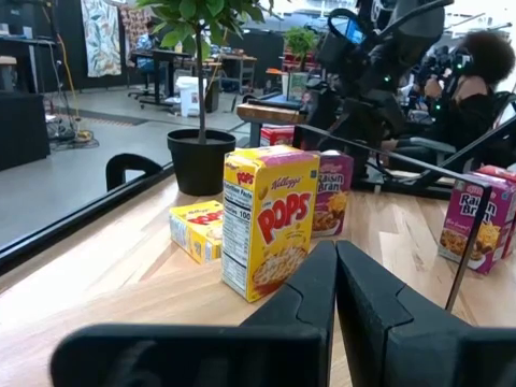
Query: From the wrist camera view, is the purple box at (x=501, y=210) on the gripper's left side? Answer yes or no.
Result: No.
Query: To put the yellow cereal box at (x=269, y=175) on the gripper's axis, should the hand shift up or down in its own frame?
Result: Down.
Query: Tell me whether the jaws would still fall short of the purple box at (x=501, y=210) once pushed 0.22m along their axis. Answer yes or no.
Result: Yes.
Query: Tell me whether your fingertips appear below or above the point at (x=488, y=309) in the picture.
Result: Above.
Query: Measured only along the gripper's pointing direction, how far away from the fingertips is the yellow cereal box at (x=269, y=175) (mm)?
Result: Approx. 168mm.
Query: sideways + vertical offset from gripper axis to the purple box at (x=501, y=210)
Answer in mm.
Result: Right 245mm and down 116mm.
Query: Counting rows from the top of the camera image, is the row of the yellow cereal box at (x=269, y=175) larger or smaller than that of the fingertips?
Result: Smaller.
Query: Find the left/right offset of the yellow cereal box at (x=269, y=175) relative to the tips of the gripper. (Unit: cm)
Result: Left 4.0cm.
